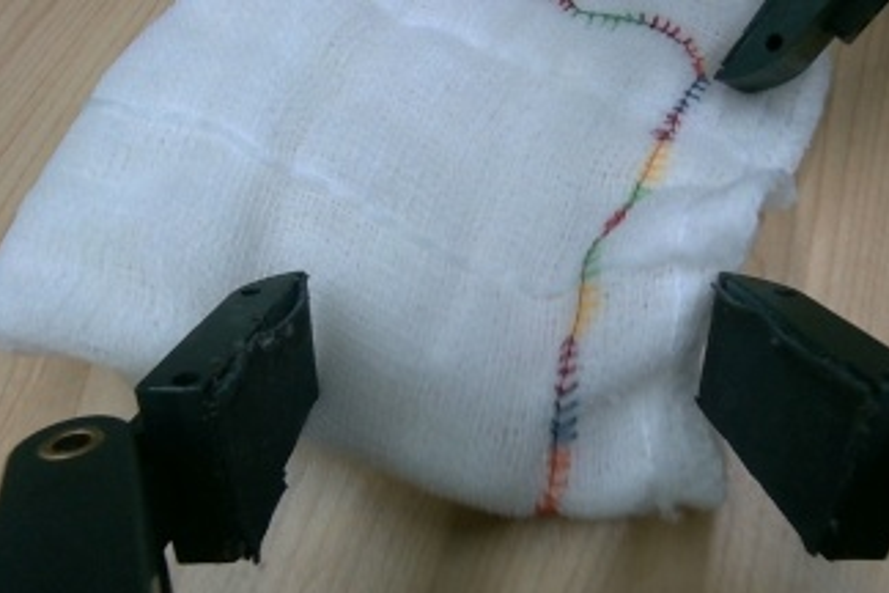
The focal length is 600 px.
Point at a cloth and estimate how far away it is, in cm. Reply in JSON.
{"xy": [495, 157], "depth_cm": 11.0}
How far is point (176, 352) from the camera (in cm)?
7.3
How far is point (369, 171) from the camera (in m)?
0.106
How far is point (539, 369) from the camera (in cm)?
10.2
